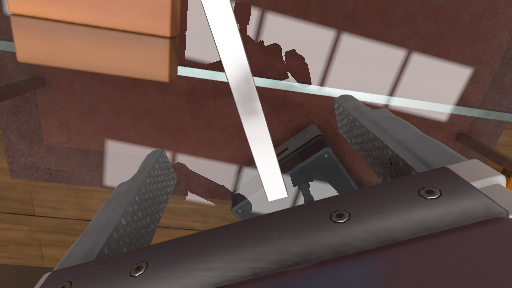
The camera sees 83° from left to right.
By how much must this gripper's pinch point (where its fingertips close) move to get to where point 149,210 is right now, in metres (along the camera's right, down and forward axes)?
(-0.051, 0.036, -0.041)

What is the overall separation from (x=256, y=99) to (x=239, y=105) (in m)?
0.01

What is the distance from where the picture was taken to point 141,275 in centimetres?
6.9

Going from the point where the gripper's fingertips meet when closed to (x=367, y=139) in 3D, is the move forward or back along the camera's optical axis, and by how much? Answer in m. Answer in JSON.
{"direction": "back", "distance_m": 0.054}

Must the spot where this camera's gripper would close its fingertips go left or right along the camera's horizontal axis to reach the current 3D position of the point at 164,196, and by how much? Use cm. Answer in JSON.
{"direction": "left", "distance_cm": 5.0}

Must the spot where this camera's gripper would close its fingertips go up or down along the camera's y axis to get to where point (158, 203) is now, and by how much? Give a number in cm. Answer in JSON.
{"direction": "down", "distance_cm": 3.5}

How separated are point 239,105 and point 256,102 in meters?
0.01

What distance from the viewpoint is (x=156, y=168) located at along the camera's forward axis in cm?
16.7

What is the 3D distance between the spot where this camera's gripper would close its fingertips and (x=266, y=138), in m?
0.06

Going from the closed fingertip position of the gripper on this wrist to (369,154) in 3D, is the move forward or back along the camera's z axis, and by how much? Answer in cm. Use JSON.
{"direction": "back", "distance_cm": 5.2}

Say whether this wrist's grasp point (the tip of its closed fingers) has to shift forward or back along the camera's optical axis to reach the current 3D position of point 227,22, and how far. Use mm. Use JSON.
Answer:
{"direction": "forward", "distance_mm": 23}

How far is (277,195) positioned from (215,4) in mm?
168

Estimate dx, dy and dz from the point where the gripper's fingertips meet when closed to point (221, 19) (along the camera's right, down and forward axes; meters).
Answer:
(-0.022, -0.087, 0.022)

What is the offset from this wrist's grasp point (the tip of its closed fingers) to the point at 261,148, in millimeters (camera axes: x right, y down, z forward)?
(8, 6, 64)

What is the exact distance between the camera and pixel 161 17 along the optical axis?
18.4 cm

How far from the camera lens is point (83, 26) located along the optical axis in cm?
18.5

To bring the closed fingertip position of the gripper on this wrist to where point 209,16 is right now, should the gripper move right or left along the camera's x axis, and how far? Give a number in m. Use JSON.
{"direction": "left", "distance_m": 0.030}

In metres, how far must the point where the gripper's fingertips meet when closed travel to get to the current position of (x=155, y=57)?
0.09

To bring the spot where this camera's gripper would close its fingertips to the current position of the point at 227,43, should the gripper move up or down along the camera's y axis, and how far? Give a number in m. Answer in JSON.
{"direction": "up", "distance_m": 0.072}

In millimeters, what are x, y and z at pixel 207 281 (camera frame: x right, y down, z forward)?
(-10, 29, 61)
